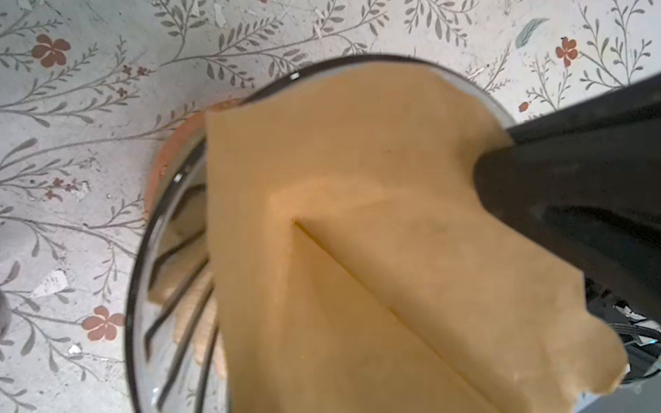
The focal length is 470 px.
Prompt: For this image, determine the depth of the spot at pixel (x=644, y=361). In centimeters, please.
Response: 41.3 cm.

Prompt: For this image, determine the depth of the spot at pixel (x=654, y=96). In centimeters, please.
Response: 7.8 cm.

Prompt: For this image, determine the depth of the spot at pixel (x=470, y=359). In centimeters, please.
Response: 13.0 cm.

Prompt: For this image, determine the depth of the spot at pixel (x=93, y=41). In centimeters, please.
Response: 21.3 cm.

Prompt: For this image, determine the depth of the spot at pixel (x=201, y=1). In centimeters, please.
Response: 22.7 cm.

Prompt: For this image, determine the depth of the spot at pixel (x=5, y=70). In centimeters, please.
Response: 20.3 cm.

